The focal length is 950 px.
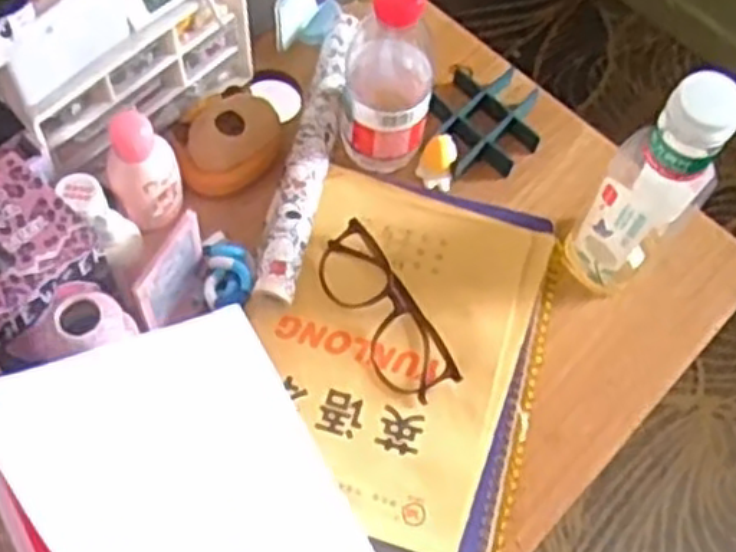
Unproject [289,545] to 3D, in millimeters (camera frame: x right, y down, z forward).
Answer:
(-45, 156, 548)

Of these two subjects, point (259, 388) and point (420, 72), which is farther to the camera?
point (420, 72)

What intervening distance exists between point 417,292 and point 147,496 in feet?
0.884

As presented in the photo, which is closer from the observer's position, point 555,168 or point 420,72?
point 420,72

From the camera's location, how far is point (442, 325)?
68.3 cm

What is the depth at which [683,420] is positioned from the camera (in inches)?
59.52

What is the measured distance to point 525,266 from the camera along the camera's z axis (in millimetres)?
699

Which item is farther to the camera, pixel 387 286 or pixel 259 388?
pixel 387 286

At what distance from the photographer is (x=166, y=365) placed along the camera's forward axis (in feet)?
1.816

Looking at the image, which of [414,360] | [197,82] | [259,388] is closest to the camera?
[259,388]

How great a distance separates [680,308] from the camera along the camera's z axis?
2.333 feet

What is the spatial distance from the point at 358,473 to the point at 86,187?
0.855 ft

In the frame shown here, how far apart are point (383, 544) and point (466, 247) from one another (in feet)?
0.740

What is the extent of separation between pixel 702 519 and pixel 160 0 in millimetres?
1167

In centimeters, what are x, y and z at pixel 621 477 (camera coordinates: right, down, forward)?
(38.9, 31.0, 145.1)

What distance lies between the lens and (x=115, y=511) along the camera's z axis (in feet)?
1.557

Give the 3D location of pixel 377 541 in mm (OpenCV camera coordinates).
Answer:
(6, 170, 609)

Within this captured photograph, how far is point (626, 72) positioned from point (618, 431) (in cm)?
129.8

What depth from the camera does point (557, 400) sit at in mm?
673

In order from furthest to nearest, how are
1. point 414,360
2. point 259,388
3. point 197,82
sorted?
point 197,82
point 414,360
point 259,388

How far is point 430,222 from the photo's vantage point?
2.337 ft

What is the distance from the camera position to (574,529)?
55.77 inches

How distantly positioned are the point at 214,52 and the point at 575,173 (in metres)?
0.293
